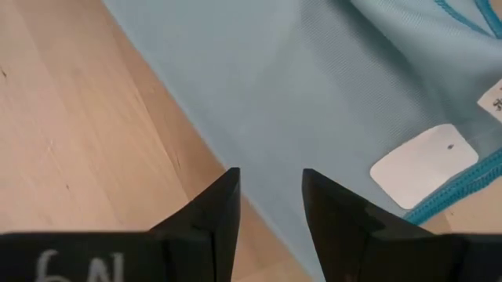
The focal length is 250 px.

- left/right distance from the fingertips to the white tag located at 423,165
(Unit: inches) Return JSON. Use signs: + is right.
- {"right_in": 3.7}
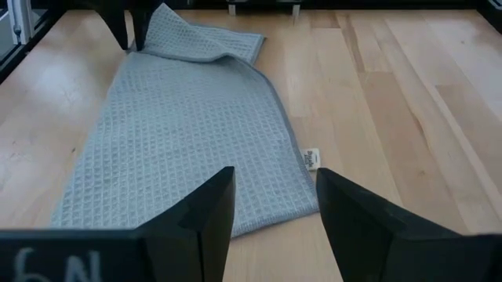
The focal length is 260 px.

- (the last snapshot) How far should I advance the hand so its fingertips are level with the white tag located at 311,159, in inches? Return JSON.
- {"result_in": 5.5}
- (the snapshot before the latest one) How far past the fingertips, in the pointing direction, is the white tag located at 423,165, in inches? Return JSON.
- {"result_in": 1.6}
